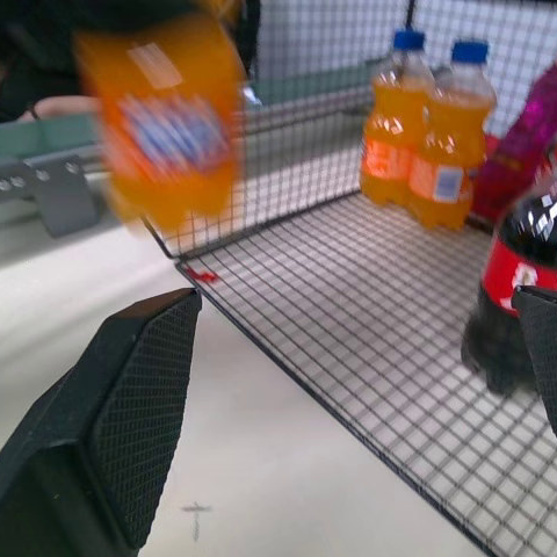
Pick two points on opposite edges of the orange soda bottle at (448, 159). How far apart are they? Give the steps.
Physical size ≈ 15.6 cm
Endpoints: (432, 227), (478, 41)
Apparent size = √((478 - 432)² + (227 - 41)²) = 192 px
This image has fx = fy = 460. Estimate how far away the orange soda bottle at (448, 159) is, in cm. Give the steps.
Distance from the camera = focal length · physical size / apparent size = 460 · 15.6 / 192 = 37.4 cm
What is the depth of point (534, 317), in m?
0.094
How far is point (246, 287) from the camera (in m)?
0.348
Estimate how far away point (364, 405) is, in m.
0.267
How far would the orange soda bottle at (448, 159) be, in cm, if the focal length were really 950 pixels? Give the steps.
Distance from the camera = focal length · physical size / apparent size = 950 · 15.6 / 192 = 77.2 cm
